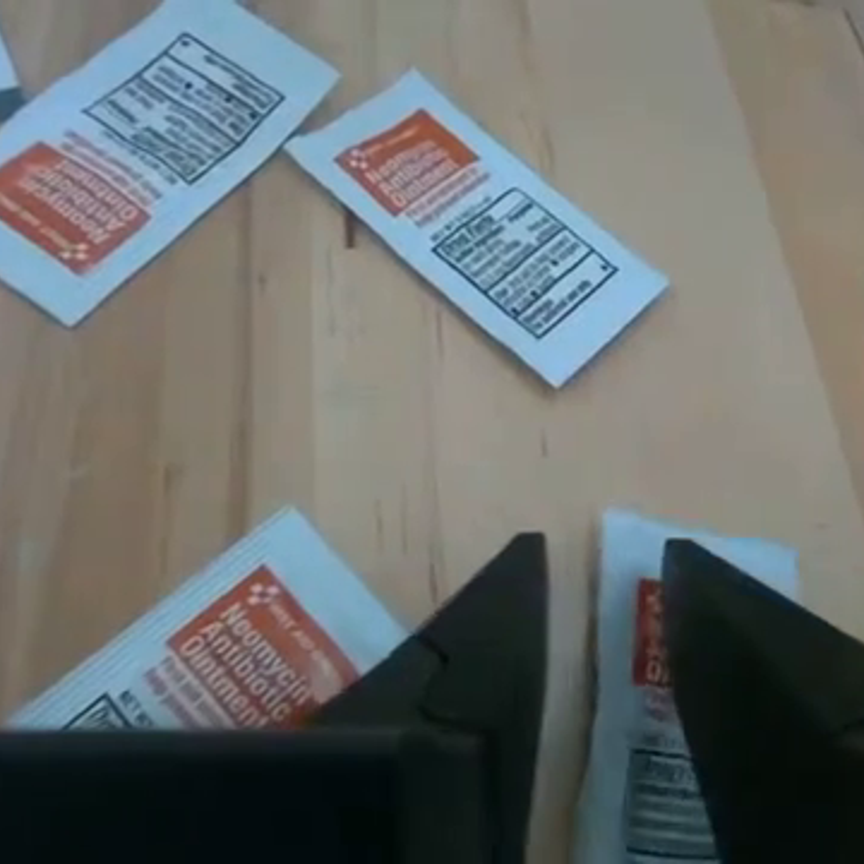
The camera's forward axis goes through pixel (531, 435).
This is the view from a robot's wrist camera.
Input: What is the vector from the point where the gripper's fingertips close together to the white packet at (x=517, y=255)? Camera axes: x right, y down, z forward. Unit: millimeters.
Output: (-13, -49, 25)
